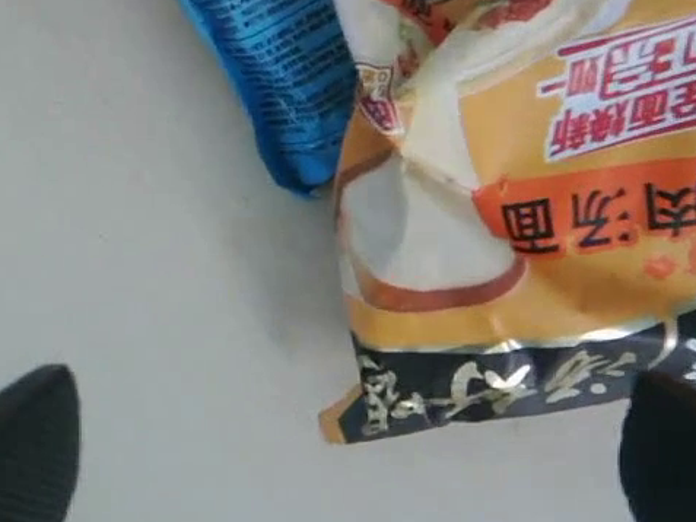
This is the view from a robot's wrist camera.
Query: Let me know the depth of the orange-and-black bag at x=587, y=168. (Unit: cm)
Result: About 17.9 cm.
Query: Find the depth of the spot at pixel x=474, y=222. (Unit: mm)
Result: About 174 mm.
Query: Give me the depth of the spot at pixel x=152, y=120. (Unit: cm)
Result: About 23.5 cm.
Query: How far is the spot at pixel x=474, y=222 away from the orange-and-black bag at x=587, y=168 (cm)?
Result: About 3.3 cm.
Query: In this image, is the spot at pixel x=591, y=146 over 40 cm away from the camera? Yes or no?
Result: No.
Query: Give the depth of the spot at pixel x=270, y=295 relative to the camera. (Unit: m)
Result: About 0.233 m.
